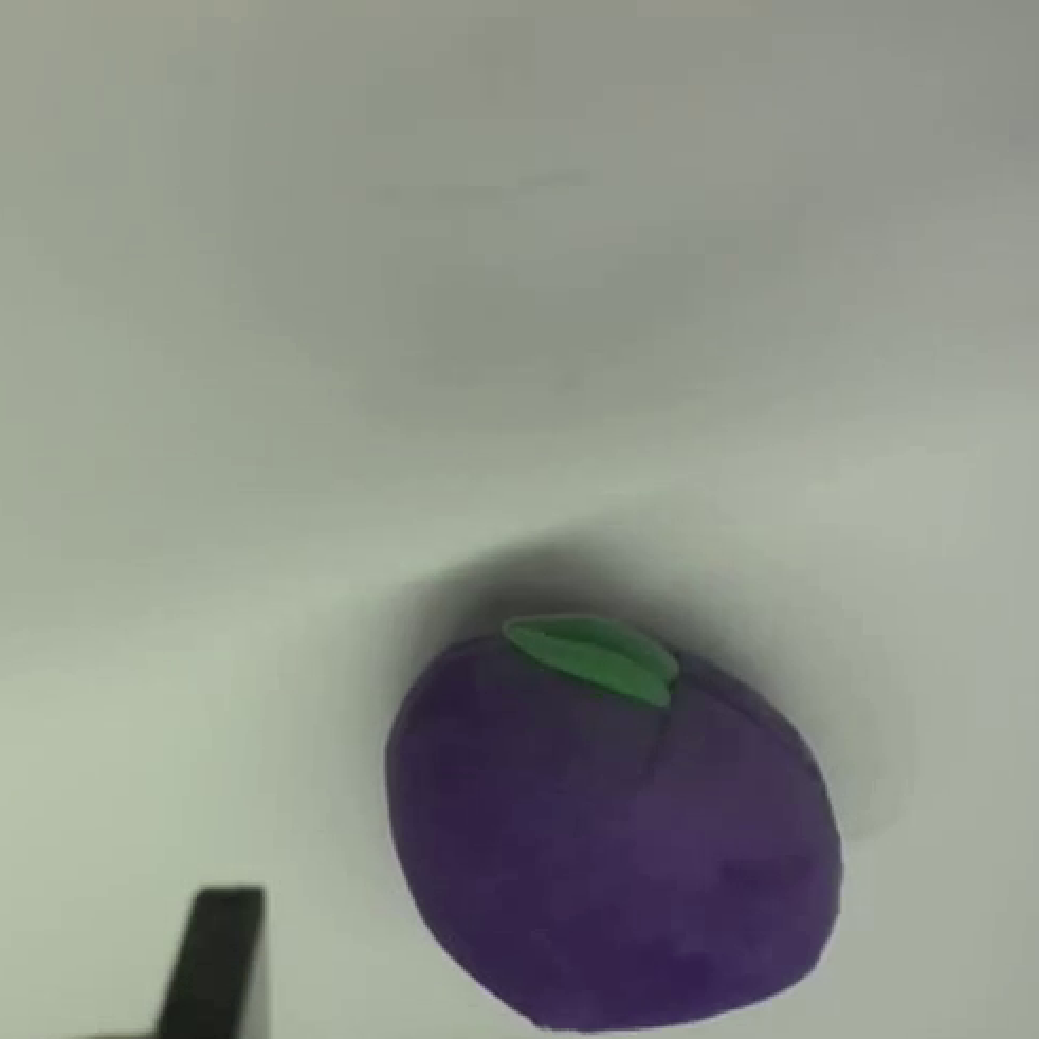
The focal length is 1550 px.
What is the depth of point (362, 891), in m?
0.325
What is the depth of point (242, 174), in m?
0.269
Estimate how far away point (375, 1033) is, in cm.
33.9
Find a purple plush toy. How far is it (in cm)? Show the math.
Position in the image: (606, 790)
Endpoints: (404, 871), (817, 768)
Size in pixels = √((817 − 404)² + (871 − 768)²) = 426 px
Physical size ≈ 7.3 cm
Distance = focal length × physical size / size in pixels = 1550 × 7.3 / 426 = 26.6 cm
